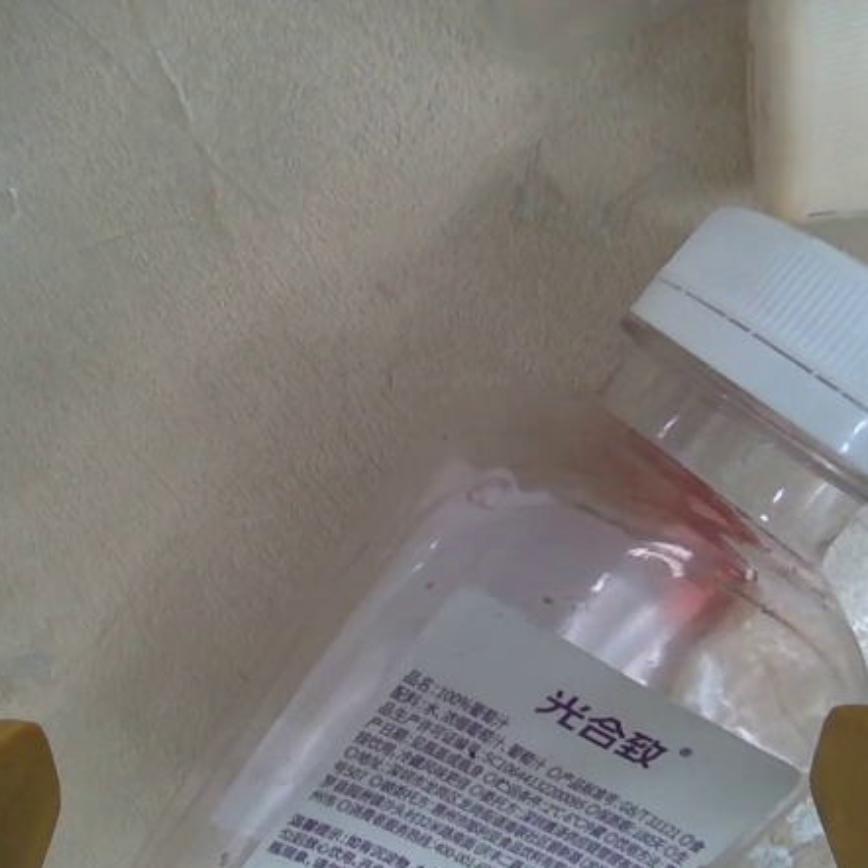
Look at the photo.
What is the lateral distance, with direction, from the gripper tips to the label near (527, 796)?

right 1.3 cm

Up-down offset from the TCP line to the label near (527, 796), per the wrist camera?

down 0.9 cm

